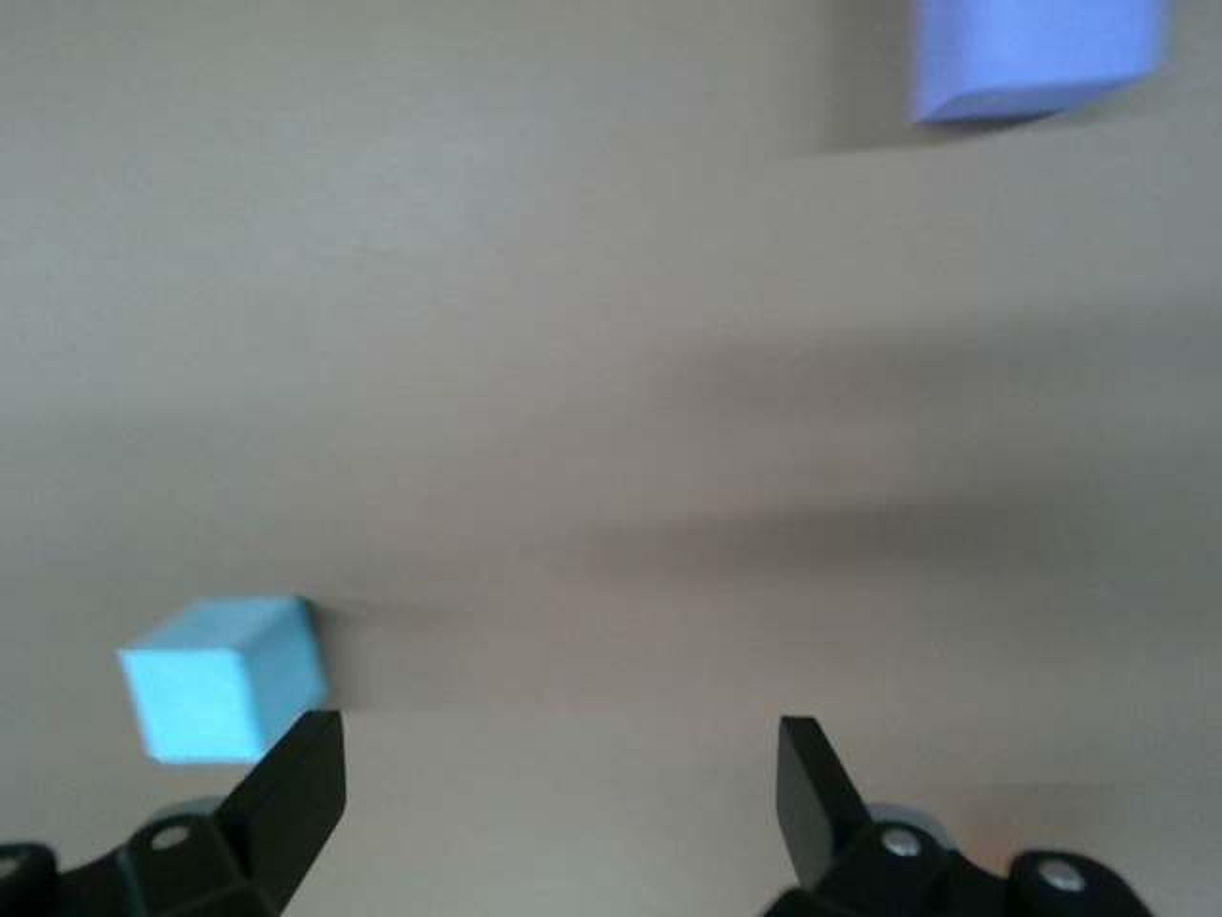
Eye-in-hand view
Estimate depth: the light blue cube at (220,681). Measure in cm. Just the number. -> 34.3
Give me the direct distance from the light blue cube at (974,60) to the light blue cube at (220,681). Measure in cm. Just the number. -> 39.9
